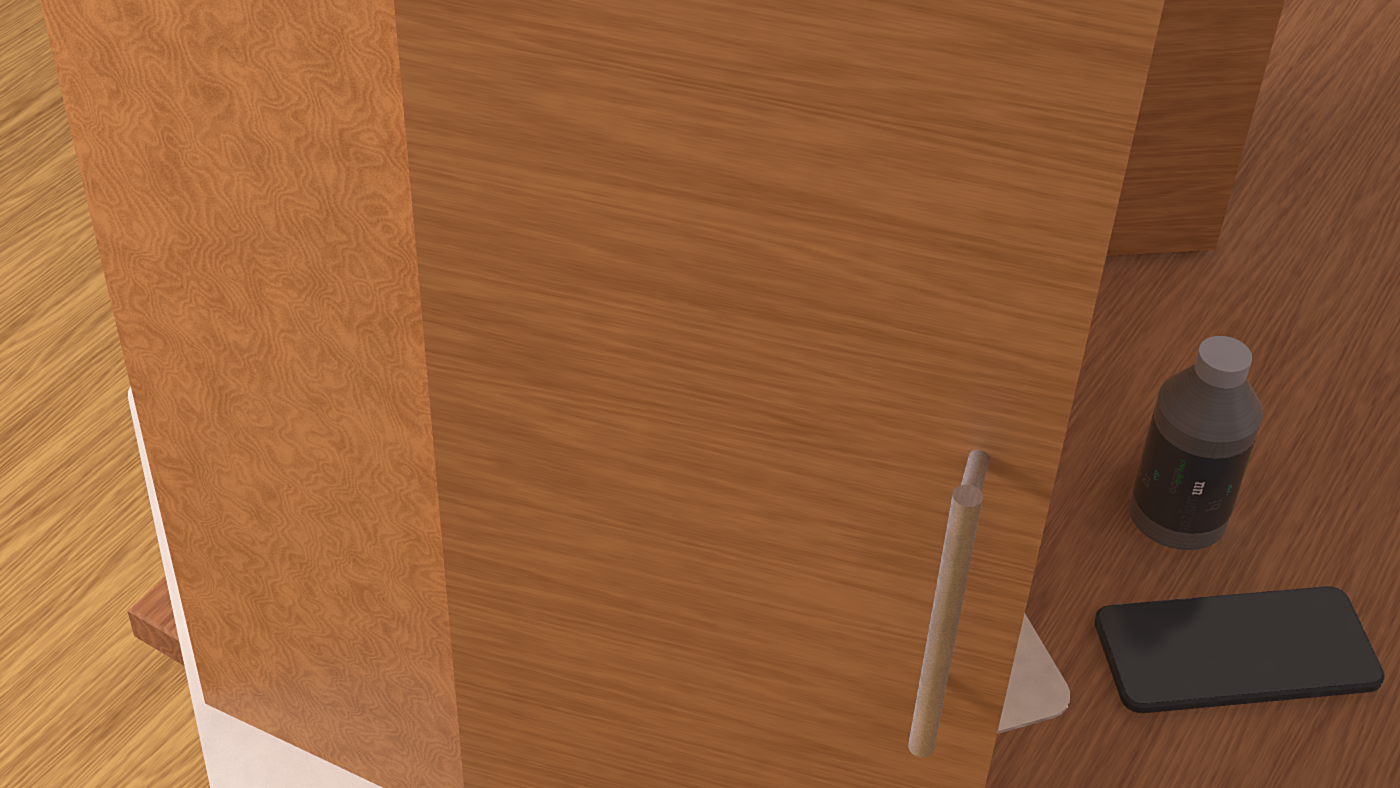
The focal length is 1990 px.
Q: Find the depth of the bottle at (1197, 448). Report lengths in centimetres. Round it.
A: 115 centimeters
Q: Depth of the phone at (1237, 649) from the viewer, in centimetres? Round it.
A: 114 centimeters
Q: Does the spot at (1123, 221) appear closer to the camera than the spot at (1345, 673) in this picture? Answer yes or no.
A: No
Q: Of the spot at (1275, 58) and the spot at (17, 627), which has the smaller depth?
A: The spot at (1275, 58)
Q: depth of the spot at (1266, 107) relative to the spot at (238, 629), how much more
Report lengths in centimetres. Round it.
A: 51 centimeters
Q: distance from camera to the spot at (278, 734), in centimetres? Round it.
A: 108 centimeters
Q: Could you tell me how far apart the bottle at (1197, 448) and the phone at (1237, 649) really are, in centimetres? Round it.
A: 12 centimeters
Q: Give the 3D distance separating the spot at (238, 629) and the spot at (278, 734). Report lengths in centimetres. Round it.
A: 8 centimeters
